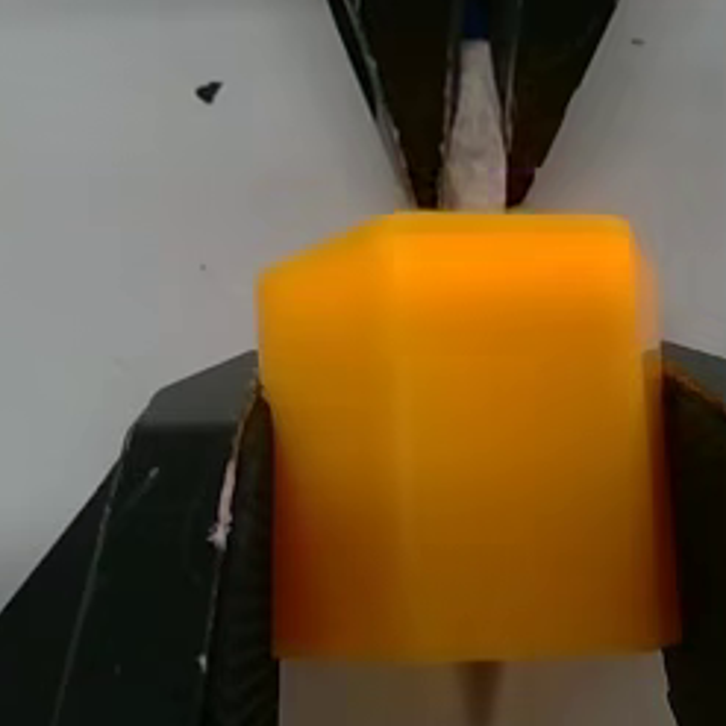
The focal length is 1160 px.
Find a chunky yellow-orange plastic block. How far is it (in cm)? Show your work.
Pixel: (454, 374)
Endpoints: (451, 216), (477, 659)
Span in the image = √((477 − 451)² + (659 − 216)²) = 444 px
Actual span ≈ 2.9 cm
Depth = focal length × actual span / span in the image = 1160 × 2.9 / 444 = 7.6 cm
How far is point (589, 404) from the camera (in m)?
0.078
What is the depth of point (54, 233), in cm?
10.6
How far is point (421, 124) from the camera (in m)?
0.091
